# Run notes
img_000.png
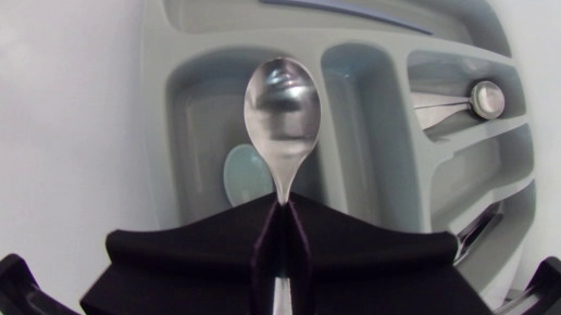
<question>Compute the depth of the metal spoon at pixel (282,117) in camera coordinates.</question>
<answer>8.4 cm</answer>
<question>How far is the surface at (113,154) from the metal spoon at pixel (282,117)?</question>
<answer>9.1 cm</answer>
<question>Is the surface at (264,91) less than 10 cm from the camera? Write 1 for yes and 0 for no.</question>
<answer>1</answer>
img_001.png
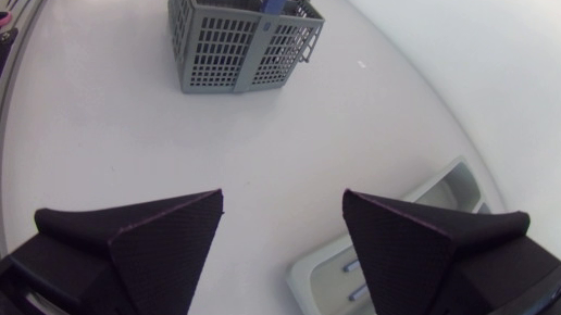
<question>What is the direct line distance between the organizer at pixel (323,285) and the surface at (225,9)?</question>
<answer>28.0 cm</answer>
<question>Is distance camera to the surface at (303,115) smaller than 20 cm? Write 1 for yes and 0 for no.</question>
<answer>0</answer>
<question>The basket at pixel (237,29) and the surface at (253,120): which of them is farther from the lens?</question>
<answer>The surface at (253,120)</answer>
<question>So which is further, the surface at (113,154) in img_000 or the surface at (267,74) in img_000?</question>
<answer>The surface at (113,154) in img_000</answer>
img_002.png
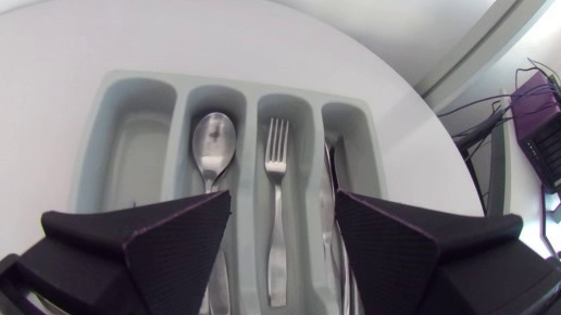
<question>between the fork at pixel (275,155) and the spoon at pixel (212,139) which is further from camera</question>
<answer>The fork</answer>
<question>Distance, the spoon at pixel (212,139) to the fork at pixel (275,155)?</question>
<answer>7.1 cm</answer>
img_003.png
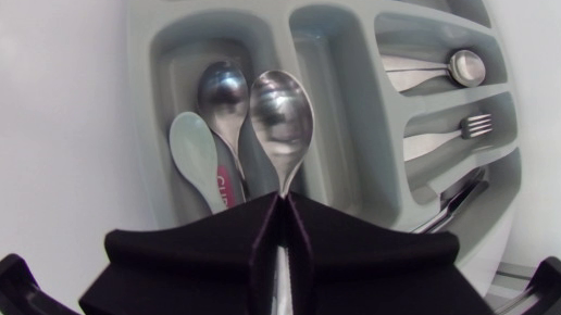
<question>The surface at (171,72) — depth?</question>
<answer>11.7 cm</answer>
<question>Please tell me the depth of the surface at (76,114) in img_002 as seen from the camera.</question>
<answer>21.7 cm</answer>
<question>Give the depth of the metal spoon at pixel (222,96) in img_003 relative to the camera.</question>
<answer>11.1 cm</answer>
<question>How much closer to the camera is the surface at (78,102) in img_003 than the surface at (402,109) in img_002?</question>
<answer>26.5 cm</answer>
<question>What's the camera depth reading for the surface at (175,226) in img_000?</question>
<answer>8.8 cm</answer>
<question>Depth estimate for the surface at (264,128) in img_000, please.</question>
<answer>8.5 cm</answer>
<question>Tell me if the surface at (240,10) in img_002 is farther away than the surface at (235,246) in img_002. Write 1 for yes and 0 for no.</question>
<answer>1</answer>
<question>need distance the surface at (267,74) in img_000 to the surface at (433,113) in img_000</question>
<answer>15.6 cm</answer>
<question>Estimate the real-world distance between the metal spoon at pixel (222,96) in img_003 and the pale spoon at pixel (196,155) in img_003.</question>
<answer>3.3 cm</answer>
